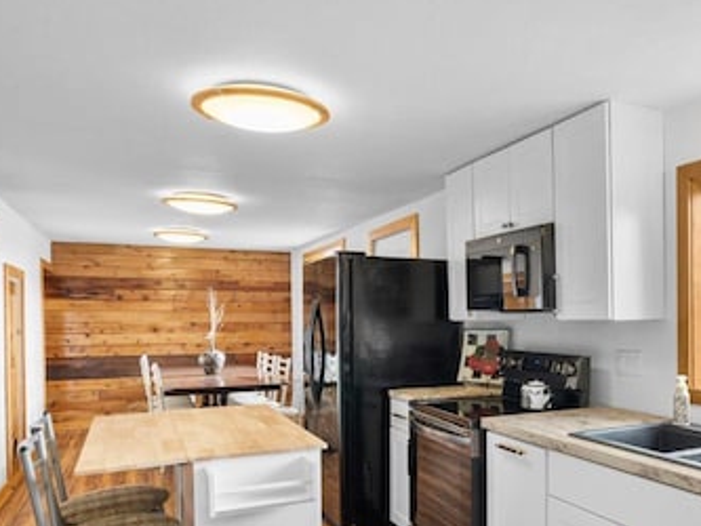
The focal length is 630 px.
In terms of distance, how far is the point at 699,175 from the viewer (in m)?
2.39

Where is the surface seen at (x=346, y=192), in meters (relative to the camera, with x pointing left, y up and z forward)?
(0.00, 0.51, 4.83)

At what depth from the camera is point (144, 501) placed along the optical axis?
2.75 metres

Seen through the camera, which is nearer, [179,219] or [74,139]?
[74,139]

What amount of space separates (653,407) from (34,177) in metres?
4.08

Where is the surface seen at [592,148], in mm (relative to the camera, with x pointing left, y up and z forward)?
(-1041, 493, 2597)

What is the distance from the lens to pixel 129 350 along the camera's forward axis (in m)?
8.46

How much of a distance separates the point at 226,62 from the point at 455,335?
7.74 feet

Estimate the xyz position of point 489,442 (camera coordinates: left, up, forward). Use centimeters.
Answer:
(-61, -78, 262)

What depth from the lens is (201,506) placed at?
6.96ft

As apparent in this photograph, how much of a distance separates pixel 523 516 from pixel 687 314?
108 cm

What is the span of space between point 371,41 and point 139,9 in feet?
2.22

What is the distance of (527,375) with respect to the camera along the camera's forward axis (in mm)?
3216

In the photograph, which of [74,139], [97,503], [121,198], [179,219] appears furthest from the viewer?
[179,219]

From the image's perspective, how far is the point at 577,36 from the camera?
78.1 inches

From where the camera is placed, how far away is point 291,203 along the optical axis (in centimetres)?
540

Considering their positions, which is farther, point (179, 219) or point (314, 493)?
point (179, 219)

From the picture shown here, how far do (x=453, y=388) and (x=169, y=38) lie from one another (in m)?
2.51

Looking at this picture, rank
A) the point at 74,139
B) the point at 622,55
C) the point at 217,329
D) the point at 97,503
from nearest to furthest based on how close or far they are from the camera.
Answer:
1. the point at 622,55
2. the point at 97,503
3. the point at 74,139
4. the point at 217,329

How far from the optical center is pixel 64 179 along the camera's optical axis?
4684mm

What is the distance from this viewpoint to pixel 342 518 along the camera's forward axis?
12.3ft

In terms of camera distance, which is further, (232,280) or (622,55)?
(232,280)

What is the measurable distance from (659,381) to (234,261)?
7.06 meters
